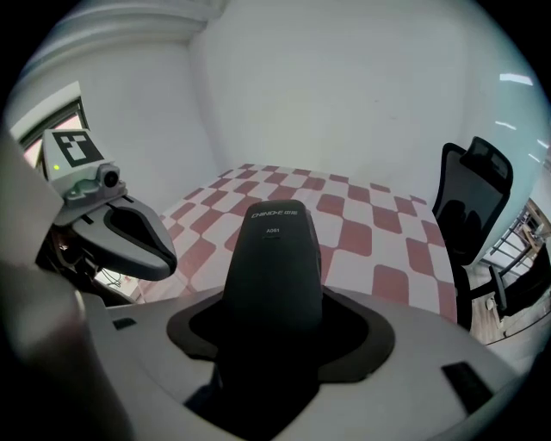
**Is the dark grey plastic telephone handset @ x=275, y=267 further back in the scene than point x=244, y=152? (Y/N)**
N

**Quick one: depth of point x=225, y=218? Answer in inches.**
12.4 in

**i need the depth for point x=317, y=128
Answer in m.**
0.766 m

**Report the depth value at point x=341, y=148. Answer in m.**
0.780 m

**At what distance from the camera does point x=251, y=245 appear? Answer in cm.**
10.3 cm

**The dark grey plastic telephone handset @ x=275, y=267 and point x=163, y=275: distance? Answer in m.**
0.101 m

